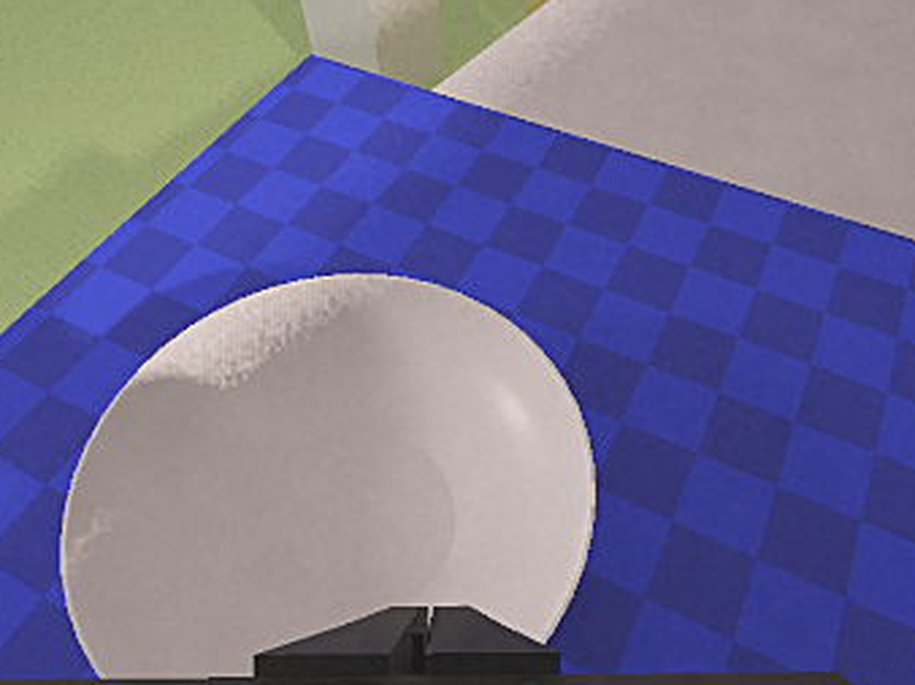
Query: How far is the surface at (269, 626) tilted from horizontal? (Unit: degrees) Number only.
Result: 22
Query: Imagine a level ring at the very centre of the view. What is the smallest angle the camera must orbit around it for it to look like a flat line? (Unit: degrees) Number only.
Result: 54
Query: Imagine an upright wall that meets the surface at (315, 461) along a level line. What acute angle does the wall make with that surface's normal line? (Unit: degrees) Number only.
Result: 2
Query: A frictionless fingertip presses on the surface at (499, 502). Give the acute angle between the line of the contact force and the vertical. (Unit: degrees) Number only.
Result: 27
